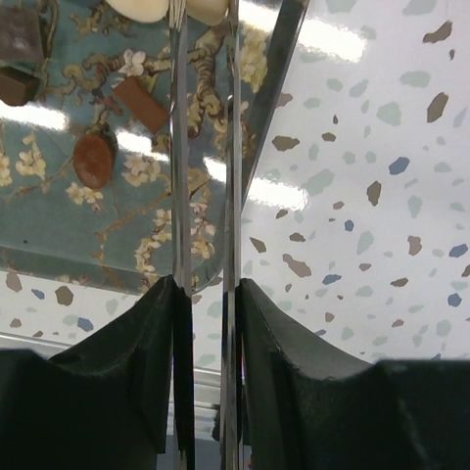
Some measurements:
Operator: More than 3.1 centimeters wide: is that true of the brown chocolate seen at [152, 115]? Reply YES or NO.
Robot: NO
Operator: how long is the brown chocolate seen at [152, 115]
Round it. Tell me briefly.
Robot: I'd say 3 centimeters.
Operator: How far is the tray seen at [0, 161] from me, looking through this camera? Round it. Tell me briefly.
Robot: Approximately 26 centimeters.
